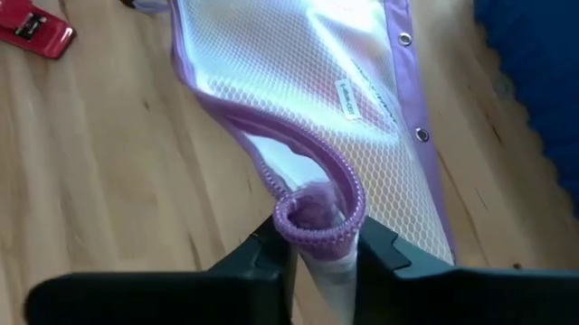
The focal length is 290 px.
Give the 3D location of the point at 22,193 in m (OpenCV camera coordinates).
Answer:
(-0.235, 0.026, 0.256)

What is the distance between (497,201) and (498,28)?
0.170 metres

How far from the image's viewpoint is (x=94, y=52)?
11.31 inches

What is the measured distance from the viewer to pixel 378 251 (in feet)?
0.218

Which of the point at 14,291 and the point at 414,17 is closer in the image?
the point at 14,291

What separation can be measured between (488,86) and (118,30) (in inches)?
15.13

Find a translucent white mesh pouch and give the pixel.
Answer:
(308, 99)

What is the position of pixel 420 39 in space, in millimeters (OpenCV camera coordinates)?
(140, -132, 309)

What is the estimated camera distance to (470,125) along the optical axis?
0.292 metres

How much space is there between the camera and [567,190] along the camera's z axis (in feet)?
0.915

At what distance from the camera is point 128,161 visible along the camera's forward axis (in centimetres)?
26.7

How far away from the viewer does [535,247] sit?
0.269 m

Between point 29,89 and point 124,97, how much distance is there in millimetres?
89

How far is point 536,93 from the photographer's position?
270 mm

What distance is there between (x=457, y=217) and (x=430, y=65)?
15.6 cm

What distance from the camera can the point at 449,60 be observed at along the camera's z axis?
1.003 ft
